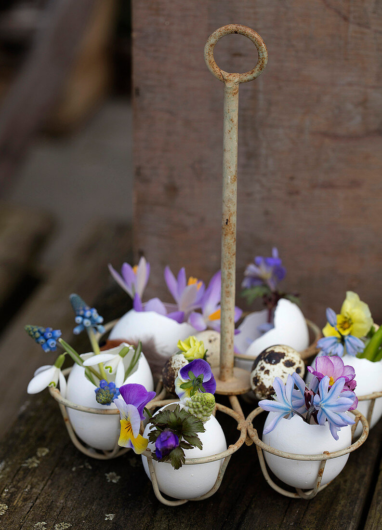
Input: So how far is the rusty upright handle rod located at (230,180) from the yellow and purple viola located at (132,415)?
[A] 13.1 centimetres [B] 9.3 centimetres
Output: A
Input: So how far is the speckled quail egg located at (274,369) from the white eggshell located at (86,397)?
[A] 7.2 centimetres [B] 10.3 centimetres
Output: B
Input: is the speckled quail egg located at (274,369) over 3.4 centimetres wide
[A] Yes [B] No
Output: B
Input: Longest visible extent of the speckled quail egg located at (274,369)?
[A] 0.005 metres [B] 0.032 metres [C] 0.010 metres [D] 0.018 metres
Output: B
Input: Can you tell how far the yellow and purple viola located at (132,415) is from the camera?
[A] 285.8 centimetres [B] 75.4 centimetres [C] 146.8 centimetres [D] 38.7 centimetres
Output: D
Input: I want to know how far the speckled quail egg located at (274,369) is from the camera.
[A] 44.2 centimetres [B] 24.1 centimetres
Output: A
